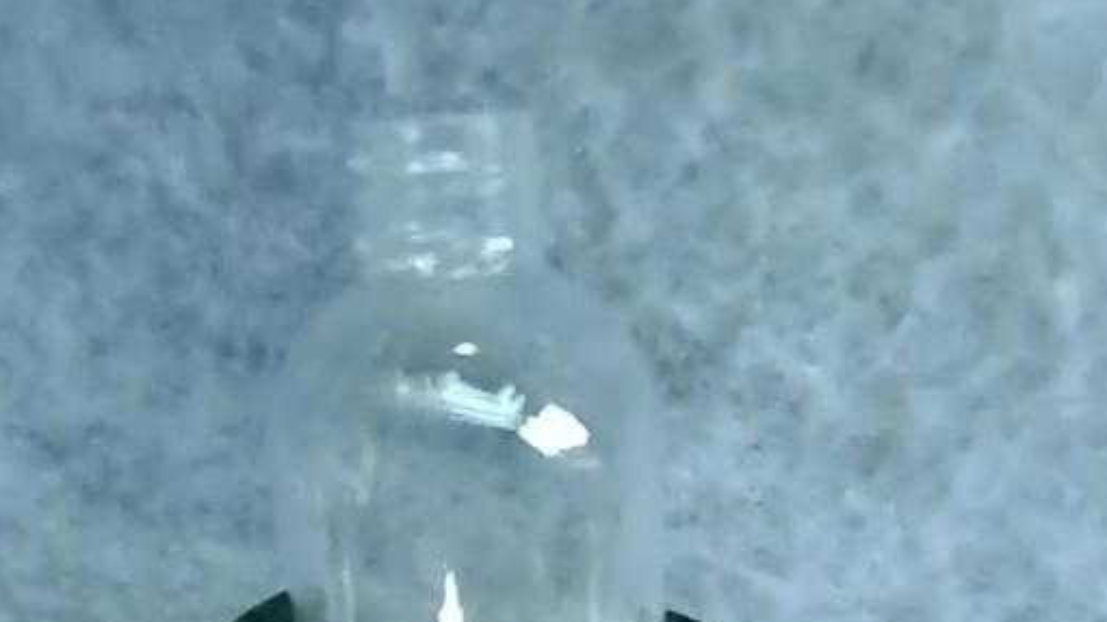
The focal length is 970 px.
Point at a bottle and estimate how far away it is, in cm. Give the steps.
Location: (469, 445)
Edges: (281, 548), (656, 535)
Span in pixels = sqrt((656 - 281)**2 + (548 - 535)**2) = 375 px
Physical span ~ 4.8 cm
Depth = focal length * physical span / span in pixels = 970 * 4.8 / 375 = 12.4 cm
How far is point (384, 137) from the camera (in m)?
0.112
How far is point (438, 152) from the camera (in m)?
0.113
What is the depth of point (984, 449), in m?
0.128
